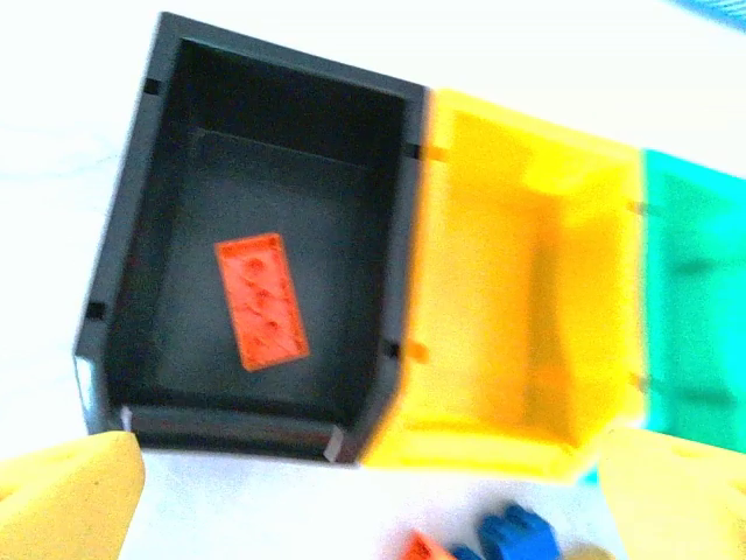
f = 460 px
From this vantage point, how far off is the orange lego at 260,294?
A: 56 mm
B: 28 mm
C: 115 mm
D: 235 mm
D
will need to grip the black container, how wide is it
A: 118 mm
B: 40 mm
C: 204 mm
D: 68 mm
A
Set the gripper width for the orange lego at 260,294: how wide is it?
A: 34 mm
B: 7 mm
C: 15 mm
A
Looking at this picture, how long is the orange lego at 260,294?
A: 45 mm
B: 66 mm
B
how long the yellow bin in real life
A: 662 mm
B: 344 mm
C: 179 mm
C
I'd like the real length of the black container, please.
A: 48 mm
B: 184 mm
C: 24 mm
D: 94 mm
B
